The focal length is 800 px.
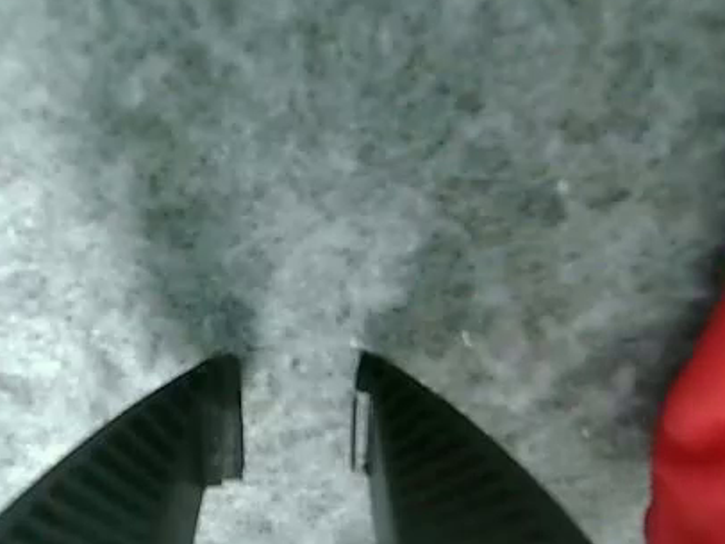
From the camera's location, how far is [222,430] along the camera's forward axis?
11.1 centimetres

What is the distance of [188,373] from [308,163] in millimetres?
38

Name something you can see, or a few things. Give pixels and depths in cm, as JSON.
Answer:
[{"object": "tabletop", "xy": [258, 86], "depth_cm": 8.6}]

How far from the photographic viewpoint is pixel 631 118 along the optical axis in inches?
3.76

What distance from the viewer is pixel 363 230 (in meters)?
0.103

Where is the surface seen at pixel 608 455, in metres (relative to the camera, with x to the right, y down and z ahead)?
(0.042, 0.032, 0.145)

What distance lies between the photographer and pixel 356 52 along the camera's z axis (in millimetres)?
85

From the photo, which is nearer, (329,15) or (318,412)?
(329,15)

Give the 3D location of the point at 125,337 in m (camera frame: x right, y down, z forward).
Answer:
(-0.033, 0.009, 0.111)

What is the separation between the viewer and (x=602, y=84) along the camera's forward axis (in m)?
0.092

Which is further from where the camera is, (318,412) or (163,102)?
(318,412)

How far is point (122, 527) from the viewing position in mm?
90

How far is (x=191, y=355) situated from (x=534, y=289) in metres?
0.049

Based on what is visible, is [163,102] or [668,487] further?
[668,487]

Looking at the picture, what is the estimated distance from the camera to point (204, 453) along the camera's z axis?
111 millimetres

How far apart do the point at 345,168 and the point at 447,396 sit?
0.048 meters

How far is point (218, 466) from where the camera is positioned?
4.47 inches
